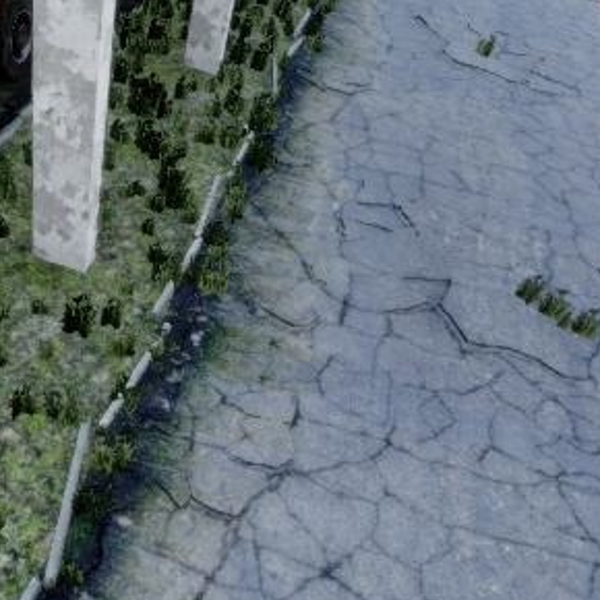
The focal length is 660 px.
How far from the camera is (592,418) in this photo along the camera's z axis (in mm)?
7542

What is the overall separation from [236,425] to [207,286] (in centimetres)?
184

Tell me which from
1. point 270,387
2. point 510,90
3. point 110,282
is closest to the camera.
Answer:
point 270,387

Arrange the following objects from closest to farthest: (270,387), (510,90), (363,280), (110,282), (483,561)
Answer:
(483,561) → (270,387) → (110,282) → (363,280) → (510,90)

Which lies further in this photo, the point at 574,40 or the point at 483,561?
the point at 574,40

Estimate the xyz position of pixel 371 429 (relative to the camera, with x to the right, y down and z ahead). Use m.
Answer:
(0.64, 1.28, 6.48)

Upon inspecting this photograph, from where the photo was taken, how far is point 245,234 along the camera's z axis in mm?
8372

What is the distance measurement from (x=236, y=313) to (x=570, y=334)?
4161 millimetres

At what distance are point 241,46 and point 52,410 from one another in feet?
30.5

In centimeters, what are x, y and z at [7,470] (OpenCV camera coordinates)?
(-238, 139, 495)

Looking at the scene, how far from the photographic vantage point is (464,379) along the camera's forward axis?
24.4 feet

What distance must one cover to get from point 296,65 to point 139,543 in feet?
33.8

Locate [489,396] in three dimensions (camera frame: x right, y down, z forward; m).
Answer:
(1.93, 1.06, 7.35)

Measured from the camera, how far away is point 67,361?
19.7 feet

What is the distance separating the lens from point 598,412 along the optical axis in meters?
7.65

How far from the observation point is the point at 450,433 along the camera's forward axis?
675cm

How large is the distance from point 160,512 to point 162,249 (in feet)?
11.5

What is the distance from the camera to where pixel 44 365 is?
587 centimetres

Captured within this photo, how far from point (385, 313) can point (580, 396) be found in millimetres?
2257

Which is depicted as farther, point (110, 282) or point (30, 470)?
point (110, 282)

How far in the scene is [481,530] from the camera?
234 inches

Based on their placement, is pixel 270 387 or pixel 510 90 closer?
pixel 270 387

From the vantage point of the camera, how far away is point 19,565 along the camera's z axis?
4.41 meters
